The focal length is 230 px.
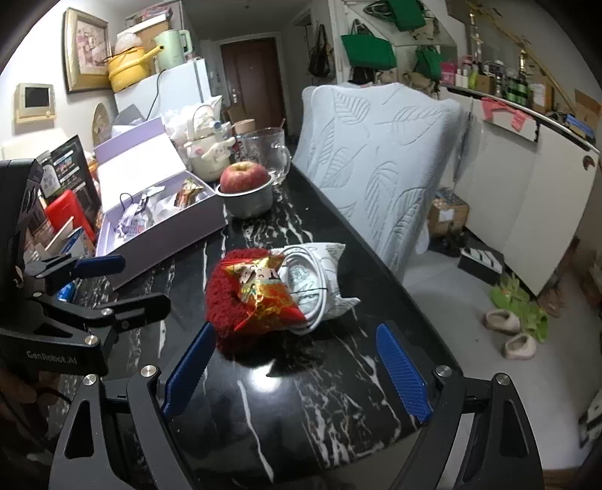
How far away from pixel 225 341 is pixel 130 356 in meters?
0.123

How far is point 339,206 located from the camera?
463 mm

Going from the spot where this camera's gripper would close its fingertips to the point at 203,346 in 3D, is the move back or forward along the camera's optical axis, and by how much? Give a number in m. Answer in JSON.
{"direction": "back", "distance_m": 0.037}

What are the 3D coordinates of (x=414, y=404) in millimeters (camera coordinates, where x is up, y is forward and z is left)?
(-52, 63, -42)

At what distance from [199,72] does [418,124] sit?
38.49 inches

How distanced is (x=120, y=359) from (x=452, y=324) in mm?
1093

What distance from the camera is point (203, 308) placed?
0.720 feet

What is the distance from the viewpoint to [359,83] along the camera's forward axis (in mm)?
1351

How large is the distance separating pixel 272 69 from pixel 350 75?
2086 mm

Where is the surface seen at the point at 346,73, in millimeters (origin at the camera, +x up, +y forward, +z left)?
(1403, 1337, -381)

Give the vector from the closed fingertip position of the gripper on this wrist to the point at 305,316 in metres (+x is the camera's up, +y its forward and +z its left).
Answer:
(-0.004, 0.029, -0.005)

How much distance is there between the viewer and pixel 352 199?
431mm

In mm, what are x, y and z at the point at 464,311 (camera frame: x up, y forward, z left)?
(-250, 847, -778)

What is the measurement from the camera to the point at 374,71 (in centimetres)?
127.5

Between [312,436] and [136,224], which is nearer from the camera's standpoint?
[312,436]

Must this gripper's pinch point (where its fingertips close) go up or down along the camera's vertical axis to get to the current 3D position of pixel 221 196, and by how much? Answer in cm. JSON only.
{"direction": "up", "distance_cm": 11.9}

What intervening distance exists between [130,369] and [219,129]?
1.489ft

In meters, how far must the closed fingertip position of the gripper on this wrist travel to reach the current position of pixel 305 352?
0.061

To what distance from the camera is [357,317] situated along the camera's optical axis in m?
0.194

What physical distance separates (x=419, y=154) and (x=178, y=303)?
37.2 centimetres

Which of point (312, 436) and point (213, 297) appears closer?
point (312, 436)

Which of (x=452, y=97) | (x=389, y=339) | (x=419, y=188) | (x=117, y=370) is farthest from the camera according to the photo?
(x=452, y=97)

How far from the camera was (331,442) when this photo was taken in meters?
0.119

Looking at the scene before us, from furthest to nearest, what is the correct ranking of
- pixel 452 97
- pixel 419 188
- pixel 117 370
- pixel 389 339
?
pixel 452 97 → pixel 419 188 → pixel 117 370 → pixel 389 339

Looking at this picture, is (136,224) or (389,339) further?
(136,224)

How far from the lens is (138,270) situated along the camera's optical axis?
26.4 cm

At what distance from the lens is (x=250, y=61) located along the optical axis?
8.101 ft
